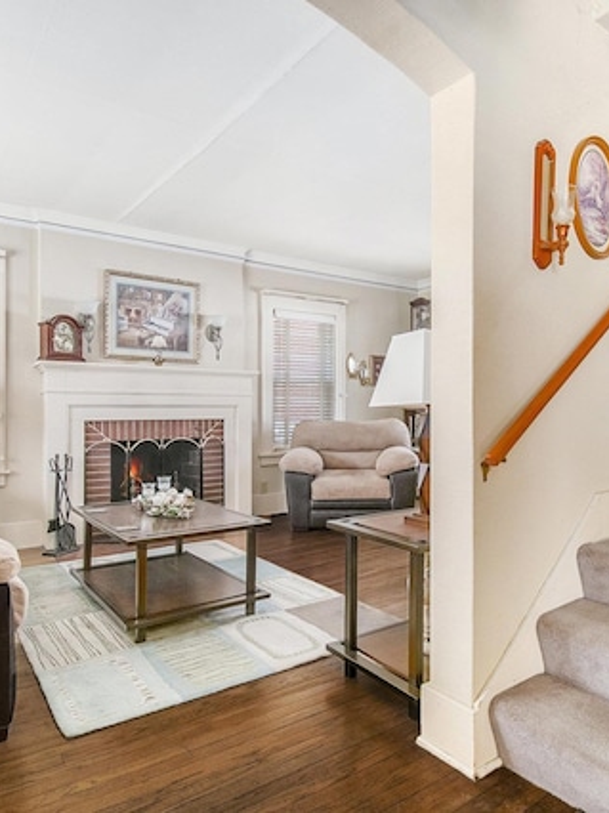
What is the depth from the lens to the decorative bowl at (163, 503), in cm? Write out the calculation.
Opposite edges: (132, 501), (195, 504)
True size across the view ≈ 36.4 cm
Size in pixels = √((195 − 132)² + (504 − 501)²) = 63 px
Focal length ≈ 590 px
Distance from the camera = focal length × true size / size in pixels = 590 × 36.4 / 63 = 340.9 cm
